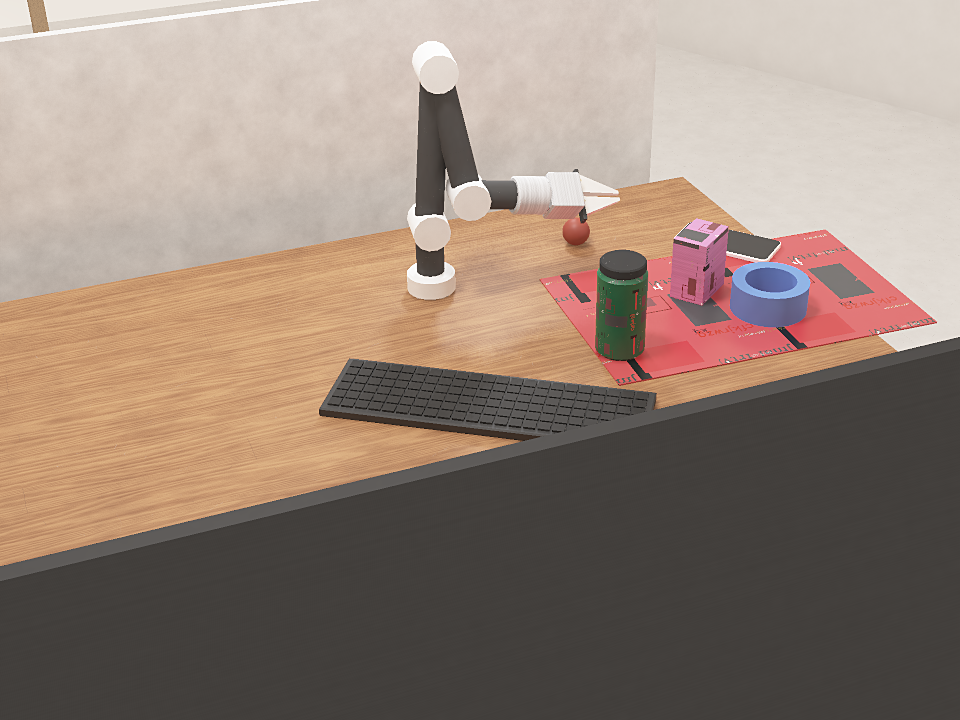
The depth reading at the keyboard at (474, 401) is 1.80 metres.
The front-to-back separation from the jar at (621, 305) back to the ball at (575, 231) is 0.33 metres.
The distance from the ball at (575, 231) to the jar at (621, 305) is 0.36 metres.
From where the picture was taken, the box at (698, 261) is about 2.00 metres away.
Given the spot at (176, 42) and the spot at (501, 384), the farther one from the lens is the spot at (176, 42).
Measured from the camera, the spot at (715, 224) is 2.04 metres away.
